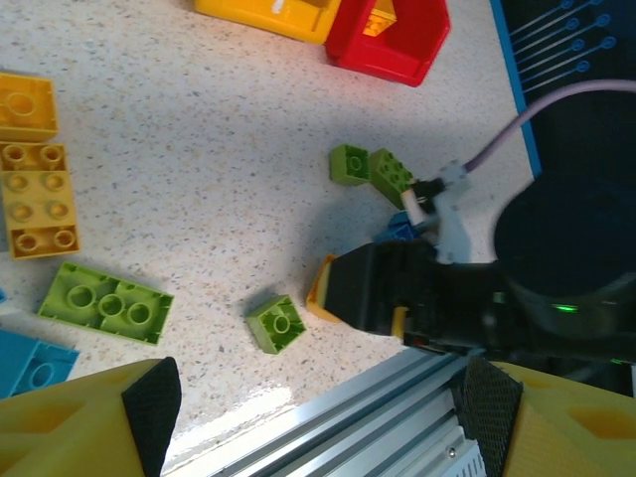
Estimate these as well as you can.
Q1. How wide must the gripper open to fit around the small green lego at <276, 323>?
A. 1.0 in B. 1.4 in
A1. B

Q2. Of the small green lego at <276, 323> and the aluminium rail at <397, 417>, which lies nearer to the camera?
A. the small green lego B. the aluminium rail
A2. A

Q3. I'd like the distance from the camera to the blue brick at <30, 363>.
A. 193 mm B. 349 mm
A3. A

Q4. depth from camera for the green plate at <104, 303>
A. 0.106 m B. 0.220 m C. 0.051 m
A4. B

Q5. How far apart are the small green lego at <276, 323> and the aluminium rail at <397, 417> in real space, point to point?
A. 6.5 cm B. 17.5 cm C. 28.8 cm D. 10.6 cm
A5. B

